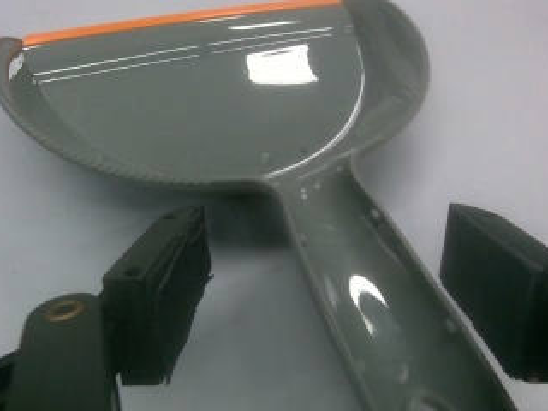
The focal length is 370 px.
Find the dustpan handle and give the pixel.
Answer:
(370, 300)

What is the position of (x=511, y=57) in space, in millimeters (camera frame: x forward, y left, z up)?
(211, -139, 87)

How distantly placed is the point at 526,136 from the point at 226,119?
0.144 meters

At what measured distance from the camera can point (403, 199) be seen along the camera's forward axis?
150 mm

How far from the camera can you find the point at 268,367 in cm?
11.2

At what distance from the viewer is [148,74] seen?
18.1cm

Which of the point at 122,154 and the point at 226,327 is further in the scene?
the point at 122,154

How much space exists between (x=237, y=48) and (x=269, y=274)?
12.5 centimetres

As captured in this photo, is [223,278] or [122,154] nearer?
[223,278]

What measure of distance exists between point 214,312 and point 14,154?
0.107m

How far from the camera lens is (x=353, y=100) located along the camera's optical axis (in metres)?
0.179

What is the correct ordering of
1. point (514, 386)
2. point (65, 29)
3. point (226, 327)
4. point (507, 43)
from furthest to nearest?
point (507, 43), point (65, 29), point (226, 327), point (514, 386)

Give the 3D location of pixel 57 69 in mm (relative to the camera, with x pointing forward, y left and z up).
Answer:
(178, 102, 64)

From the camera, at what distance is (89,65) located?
0.591 feet

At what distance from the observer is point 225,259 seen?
13.1 centimetres

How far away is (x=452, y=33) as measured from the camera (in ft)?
0.728

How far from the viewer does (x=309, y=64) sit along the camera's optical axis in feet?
0.627

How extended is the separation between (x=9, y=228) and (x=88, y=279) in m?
0.037
